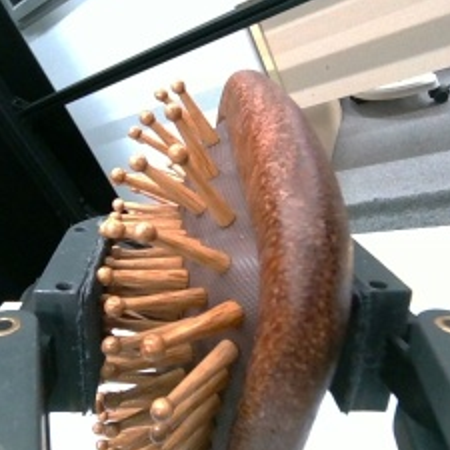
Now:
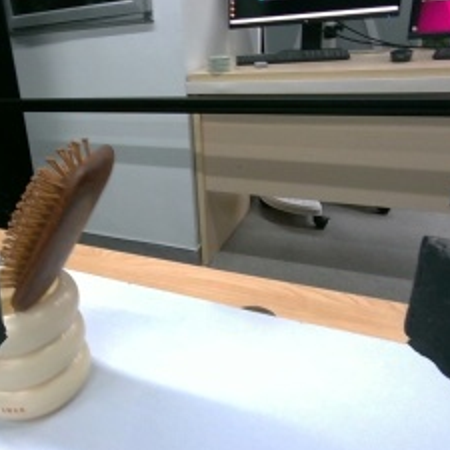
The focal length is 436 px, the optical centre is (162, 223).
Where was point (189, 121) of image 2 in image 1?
[248, 37]
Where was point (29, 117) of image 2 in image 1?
[72, 108]
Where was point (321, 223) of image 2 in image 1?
[441, 95]
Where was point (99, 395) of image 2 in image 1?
out of view
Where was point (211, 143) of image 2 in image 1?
[282, 53]
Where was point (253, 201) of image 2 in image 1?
[343, 102]
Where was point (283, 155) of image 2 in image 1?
[381, 29]
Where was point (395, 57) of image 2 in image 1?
out of view
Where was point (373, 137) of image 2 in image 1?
out of view
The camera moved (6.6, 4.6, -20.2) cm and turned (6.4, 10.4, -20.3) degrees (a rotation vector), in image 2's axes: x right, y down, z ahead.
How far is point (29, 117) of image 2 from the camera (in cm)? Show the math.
Same point in image 1: (72, 108)
Lens distortion: small
With the camera's turn undone = (72, 108) rotated by (-6.4, -10.4, 20.3) degrees = (30, 116)
Parallax in x = 30 − 29 = 1 px, too small to triangulate
Depth ≈ 179.4 cm
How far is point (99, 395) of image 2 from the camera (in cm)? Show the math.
Same point in image 1: out of view, so can't triangulate
Depth ≈ 36.6 cm
